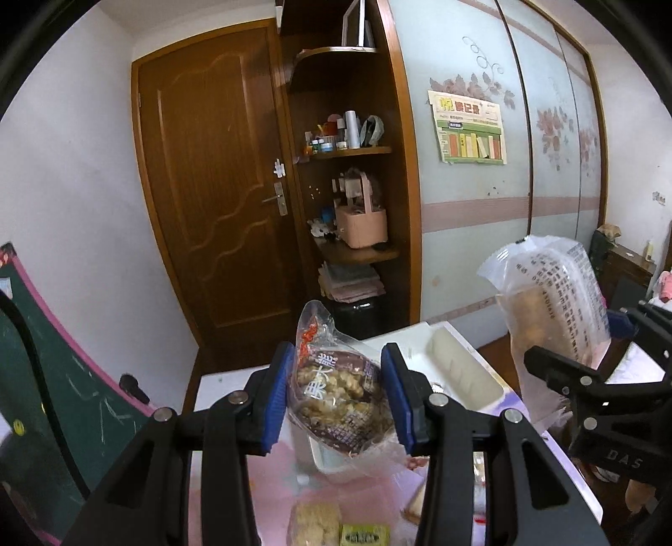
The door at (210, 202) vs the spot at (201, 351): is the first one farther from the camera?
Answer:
No.
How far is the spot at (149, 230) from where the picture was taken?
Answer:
About 118.9 centimetres.
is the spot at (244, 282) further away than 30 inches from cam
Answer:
Yes.
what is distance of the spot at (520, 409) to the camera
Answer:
About 36.2 centimetres.
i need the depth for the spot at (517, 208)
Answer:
About 102.1 centimetres.
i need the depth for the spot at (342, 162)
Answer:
About 131.1 centimetres.
